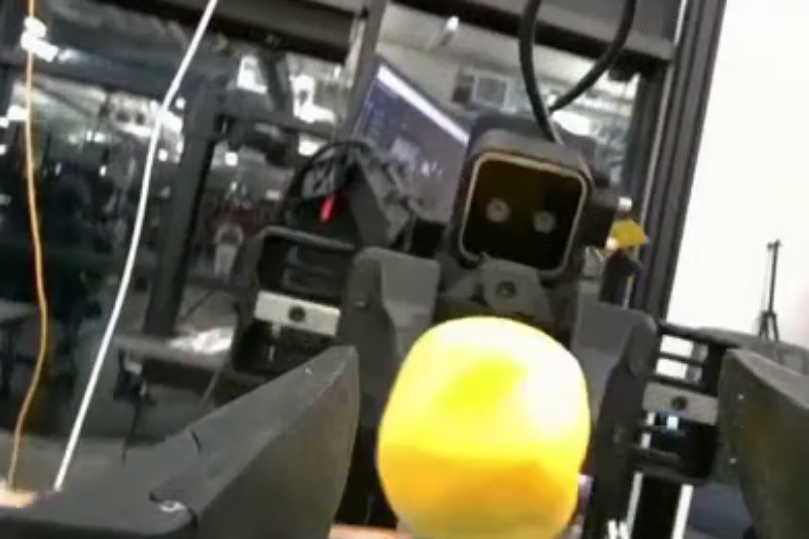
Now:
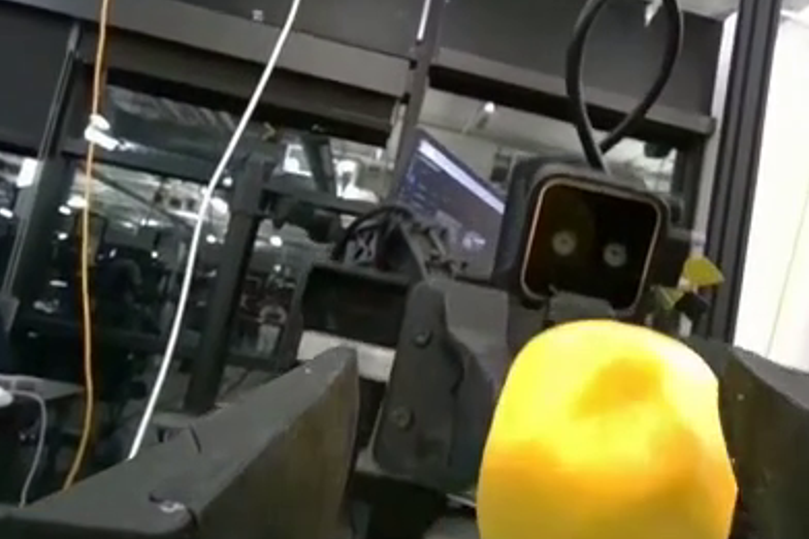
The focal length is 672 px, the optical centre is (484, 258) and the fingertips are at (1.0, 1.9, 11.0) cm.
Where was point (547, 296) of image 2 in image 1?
[480, 260]
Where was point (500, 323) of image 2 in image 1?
[429, 293]
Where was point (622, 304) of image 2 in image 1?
[550, 265]
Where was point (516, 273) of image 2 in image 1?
[455, 236]
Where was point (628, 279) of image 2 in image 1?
[557, 243]
